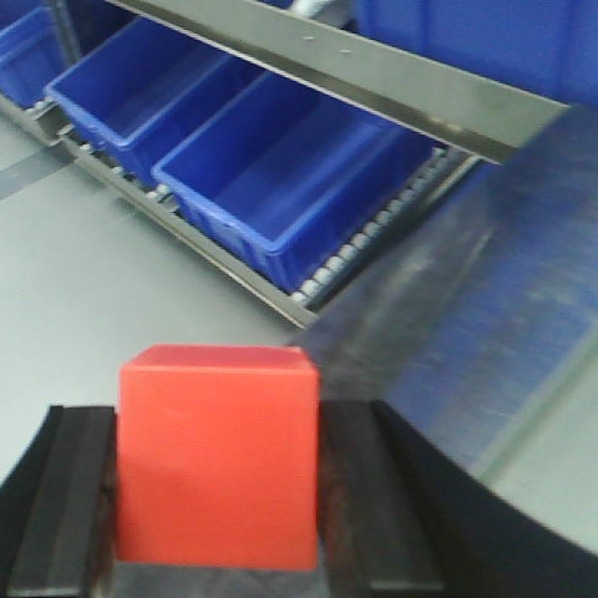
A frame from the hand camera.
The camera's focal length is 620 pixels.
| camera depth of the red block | 106 mm. |
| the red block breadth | 34 mm. |
